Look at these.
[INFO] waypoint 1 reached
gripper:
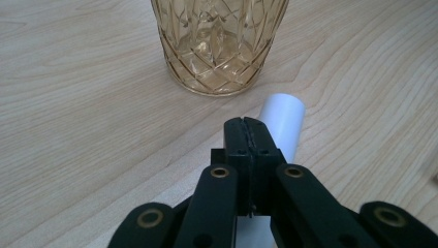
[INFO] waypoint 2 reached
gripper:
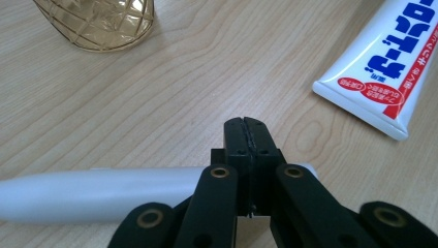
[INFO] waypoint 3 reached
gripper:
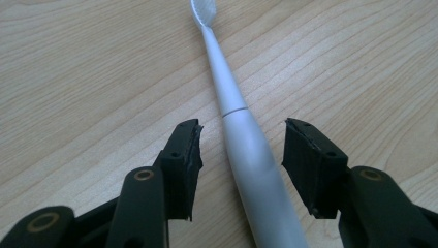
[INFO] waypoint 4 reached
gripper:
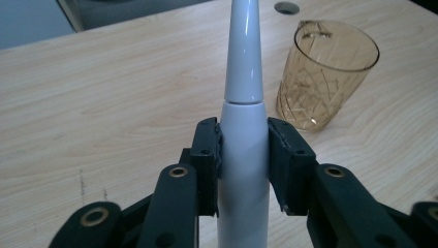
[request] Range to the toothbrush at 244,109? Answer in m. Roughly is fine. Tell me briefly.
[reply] 0.09 m, roughly.
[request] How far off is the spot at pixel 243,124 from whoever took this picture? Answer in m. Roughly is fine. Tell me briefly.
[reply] The camera is 0.09 m from the spot at pixel 243,124.
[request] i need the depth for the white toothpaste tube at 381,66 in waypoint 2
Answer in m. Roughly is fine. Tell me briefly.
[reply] It's 0.14 m away.
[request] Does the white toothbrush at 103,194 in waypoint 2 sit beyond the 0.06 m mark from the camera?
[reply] Yes.
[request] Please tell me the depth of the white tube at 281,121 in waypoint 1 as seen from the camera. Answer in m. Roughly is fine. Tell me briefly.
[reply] 0.12 m, roughly.
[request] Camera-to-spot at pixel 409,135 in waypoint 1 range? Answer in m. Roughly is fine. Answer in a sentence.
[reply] The camera is 0.15 m from the spot at pixel 409,135 in waypoint 1.
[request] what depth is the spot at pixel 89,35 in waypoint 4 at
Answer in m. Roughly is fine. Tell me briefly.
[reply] About 0.37 m.
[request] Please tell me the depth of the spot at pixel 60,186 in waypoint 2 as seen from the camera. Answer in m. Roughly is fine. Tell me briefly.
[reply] I'd estimate 0.11 m.
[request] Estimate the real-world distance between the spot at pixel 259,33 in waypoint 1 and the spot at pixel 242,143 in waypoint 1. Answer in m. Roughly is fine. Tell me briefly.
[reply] ~0.06 m
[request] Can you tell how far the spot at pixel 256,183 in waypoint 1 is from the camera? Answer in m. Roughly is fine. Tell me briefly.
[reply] 0.08 m.
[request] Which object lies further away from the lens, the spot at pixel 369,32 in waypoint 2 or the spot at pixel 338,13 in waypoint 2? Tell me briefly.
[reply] the spot at pixel 338,13 in waypoint 2
